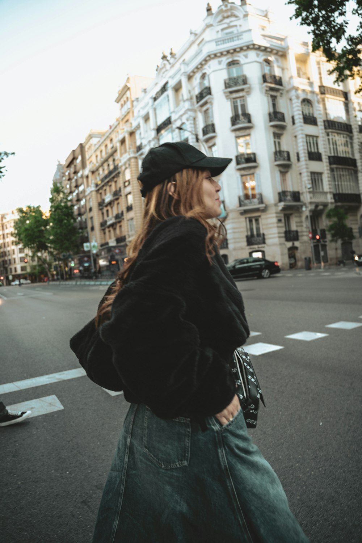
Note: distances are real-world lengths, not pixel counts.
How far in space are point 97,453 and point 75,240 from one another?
66.9 meters

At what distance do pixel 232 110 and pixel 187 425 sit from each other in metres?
36.3

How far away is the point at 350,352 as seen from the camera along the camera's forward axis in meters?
5.20

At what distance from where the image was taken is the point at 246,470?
46.6 inches

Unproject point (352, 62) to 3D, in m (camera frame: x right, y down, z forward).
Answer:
(6.42, -7.82, 14.22)

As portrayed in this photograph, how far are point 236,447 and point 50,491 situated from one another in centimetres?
189

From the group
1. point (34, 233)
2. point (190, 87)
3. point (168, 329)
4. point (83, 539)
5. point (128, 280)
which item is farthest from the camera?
point (34, 233)

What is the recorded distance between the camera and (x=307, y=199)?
111 feet

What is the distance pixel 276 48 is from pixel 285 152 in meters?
9.40

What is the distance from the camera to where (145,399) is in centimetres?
116

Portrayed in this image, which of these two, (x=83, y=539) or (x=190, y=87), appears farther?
(x=190, y=87)

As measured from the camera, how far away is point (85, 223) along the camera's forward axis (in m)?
66.4

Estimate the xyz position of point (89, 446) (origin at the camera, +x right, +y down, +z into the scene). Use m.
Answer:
(-0.75, 1.44, 3.11)

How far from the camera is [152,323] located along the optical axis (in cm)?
113

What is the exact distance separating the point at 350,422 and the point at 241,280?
21.2 m

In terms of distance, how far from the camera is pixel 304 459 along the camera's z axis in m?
2.61

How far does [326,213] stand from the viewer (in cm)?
3172

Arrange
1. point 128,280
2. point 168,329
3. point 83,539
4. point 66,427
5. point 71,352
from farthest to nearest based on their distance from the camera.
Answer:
point 71,352 > point 66,427 > point 83,539 > point 128,280 > point 168,329

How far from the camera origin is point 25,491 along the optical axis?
254 cm

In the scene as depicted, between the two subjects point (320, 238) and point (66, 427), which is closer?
point (66, 427)

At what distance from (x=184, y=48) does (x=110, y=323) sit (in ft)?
138

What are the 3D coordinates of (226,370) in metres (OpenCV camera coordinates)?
(0.14, 0.31, 1.18)

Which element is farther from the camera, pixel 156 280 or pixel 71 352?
pixel 71 352
